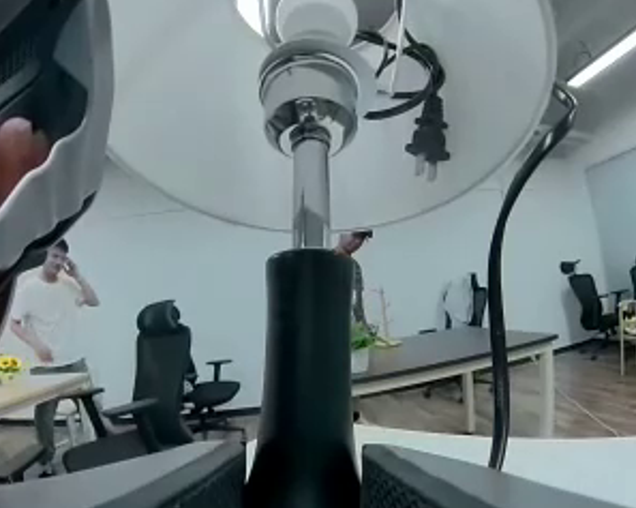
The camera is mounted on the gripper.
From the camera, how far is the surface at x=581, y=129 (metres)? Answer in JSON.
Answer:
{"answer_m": 3.52}
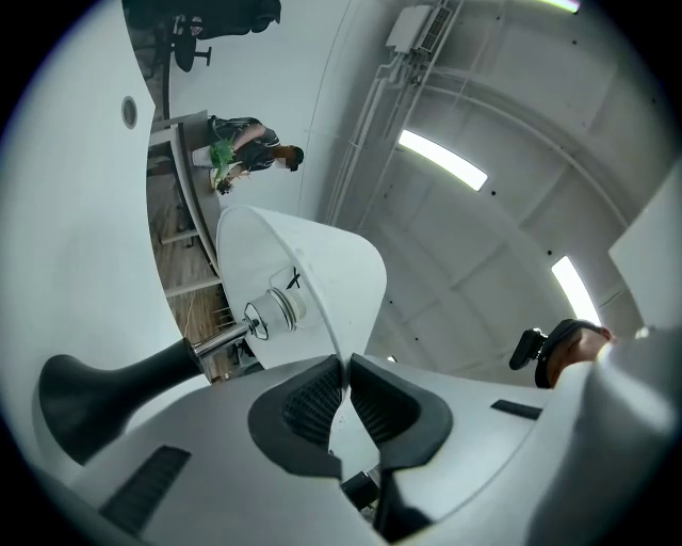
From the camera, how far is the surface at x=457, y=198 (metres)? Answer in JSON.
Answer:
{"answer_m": 2.10}
